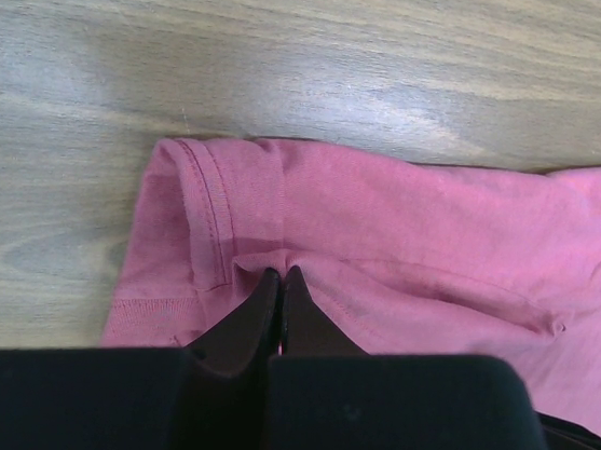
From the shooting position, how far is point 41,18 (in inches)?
5.37

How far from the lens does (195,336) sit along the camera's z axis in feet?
0.607

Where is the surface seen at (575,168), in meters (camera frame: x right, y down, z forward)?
(0.153, -0.031, 0.231)

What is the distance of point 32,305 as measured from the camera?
164 mm

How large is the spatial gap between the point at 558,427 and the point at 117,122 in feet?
0.879

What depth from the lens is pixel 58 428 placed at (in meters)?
0.030

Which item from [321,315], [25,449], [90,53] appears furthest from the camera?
[90,53]

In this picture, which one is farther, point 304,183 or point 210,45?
point 304,183

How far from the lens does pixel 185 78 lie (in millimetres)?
156

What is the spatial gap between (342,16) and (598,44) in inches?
5.61

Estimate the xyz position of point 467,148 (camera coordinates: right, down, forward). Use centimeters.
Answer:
(8.2, -3.8, 20.6)

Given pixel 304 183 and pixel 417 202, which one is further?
pixel 417 202

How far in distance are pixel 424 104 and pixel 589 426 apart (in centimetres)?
30.3

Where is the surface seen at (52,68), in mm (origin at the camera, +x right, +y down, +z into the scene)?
(-84, -53, 142)

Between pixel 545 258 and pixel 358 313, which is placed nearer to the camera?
pixel 358 313

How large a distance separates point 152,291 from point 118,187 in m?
0.044

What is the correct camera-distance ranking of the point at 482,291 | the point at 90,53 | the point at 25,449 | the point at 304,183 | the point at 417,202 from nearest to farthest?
the point at 25,449
the point at 90,53
the point at 304,183
the point at 417,202
the point at 482,291

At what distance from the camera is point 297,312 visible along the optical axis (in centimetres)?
10.0

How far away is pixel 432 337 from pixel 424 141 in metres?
0.104

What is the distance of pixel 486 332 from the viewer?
0.240m

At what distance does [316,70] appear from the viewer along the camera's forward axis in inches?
6.71

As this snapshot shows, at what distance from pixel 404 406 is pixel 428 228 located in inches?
7.35

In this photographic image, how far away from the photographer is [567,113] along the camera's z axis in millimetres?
219
